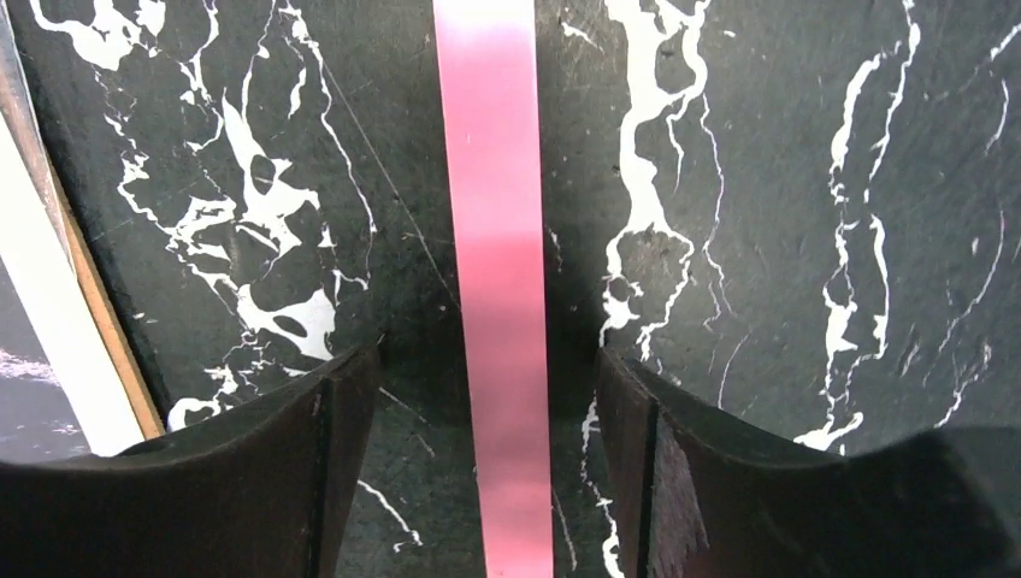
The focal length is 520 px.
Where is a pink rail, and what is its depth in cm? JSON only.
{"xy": [494, 241], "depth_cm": 13.6}
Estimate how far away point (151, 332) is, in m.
0.15
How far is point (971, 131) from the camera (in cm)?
13.1
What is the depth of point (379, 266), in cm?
14.3
